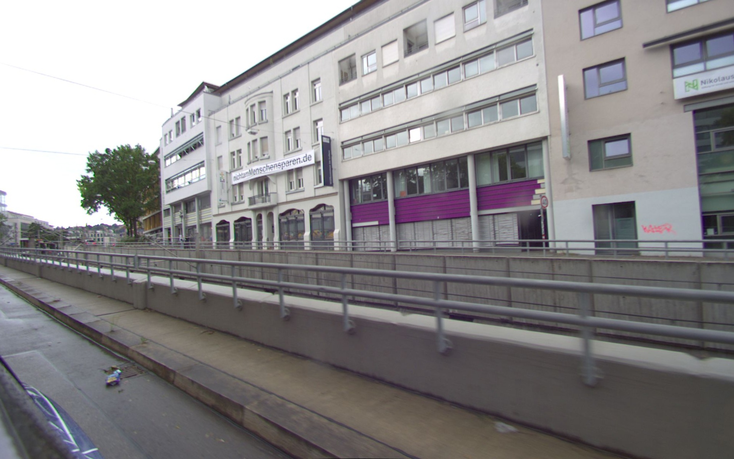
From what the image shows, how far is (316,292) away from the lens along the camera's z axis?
15.8 m

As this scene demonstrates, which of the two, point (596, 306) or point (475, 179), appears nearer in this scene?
point (596, 306)

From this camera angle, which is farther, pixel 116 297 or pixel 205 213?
pixel 205 213

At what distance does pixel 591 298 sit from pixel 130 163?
7429 centimetres

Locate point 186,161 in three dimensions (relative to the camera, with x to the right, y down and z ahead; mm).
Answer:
(-22192, -8271, 48530)

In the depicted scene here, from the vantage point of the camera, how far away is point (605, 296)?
9.02 metres

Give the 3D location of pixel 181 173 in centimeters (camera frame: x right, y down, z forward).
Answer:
(-2364, -702, 5003)

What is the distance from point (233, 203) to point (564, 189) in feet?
107

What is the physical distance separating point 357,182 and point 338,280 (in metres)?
17.9

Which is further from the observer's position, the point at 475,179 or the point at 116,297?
the point at 475,179

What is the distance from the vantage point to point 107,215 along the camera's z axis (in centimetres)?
7216

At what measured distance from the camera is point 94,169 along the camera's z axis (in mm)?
65807

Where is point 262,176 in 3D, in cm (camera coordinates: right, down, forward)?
(-942, -478, 3644)

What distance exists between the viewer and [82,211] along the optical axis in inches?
3038

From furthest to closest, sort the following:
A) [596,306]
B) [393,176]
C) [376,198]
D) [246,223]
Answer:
[246,223]
[376,198]
[393,176]
[596,306]

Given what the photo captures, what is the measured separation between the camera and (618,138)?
18826 millimetres

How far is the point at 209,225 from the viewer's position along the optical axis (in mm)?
48601

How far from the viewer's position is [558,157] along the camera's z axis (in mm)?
20274

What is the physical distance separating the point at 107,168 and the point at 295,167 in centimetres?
4817

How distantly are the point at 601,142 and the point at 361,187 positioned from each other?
1661cm

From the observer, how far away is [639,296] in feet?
28.2

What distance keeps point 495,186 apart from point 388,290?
13092 mm

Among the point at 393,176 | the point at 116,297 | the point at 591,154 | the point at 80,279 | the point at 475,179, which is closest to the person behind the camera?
the point at 116,297
